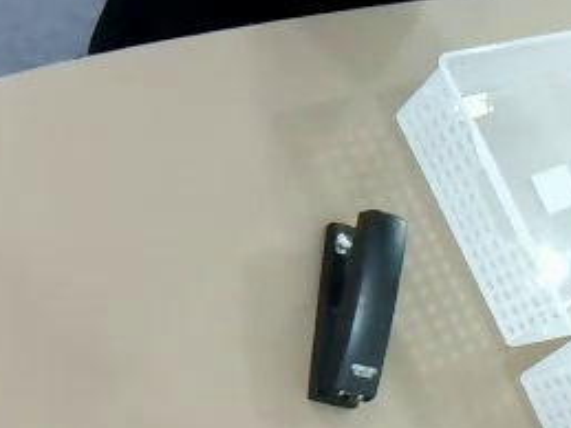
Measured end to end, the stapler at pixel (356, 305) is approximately 4.6 in.
